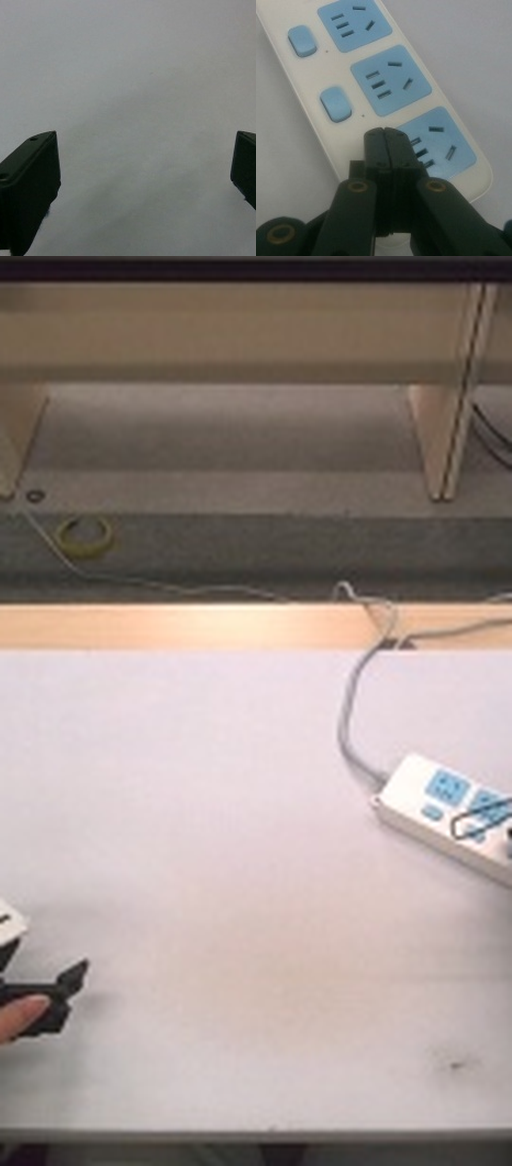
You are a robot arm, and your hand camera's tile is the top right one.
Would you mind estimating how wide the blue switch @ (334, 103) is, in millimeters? About 13 millimeters across.
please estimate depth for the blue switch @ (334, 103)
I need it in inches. Estimated at 4.7 inches.
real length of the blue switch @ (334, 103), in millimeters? 18 millimeters or so.
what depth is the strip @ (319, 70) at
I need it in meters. The strip @ (319, 70) sits about 0.126 meters away.
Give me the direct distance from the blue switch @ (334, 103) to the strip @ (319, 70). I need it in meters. Just about 0.021 meters.
